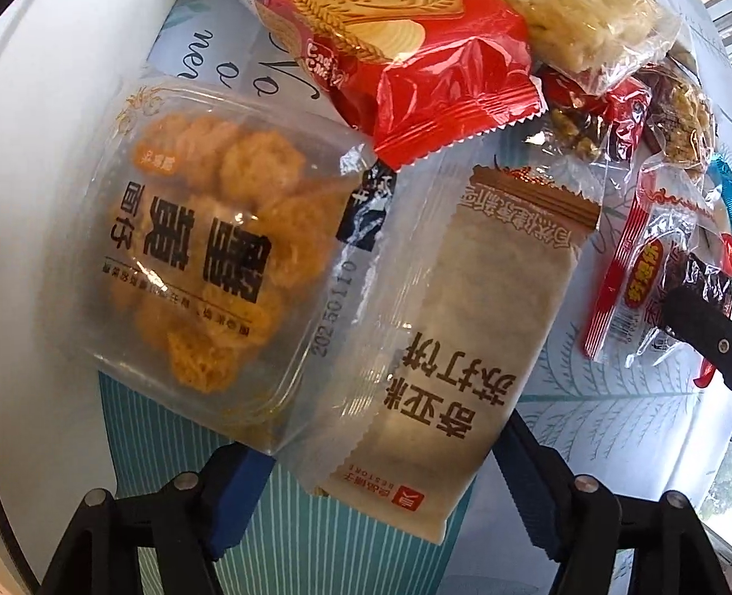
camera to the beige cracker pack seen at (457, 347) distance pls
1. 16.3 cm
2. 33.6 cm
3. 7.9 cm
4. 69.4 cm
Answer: 3.
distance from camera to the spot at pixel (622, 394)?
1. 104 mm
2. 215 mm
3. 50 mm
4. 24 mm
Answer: 1.
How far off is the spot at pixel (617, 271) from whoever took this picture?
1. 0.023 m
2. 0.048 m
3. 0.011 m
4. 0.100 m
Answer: 4.
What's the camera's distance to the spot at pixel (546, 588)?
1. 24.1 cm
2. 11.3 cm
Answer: 2.
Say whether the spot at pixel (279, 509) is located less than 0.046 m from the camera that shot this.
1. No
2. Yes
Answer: 1.
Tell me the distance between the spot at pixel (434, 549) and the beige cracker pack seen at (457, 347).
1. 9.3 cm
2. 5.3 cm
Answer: 1.
